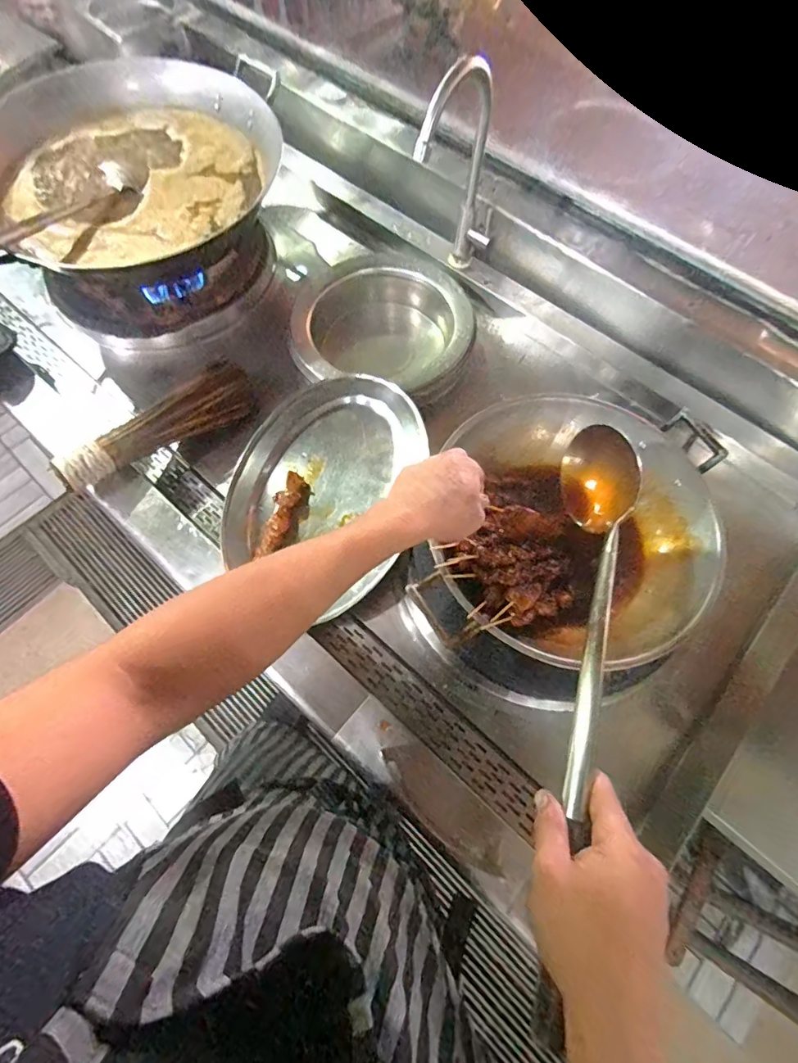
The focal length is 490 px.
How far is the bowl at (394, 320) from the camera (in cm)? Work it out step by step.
Edges: (289, 329), (476, 329)
True size across the view ≈ 32.7 cm
Size in pixels = 476 − 289 = 187 px
Distance = focal length × true size ÷ size in pixels = 490 × 32.7 ÷ 187 = 85.7 cm
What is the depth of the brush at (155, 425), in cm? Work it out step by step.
Edges: (57, 475), (249, 379)
True size across the view ≈ 31.2 cm
Size in pixels = √((249 − 57)² + (475 − 379)²) = 215 px
Distance = focal length × true size ÷ size in pixels = 490 × 31.2 ÷ 215 = 71.1 cm
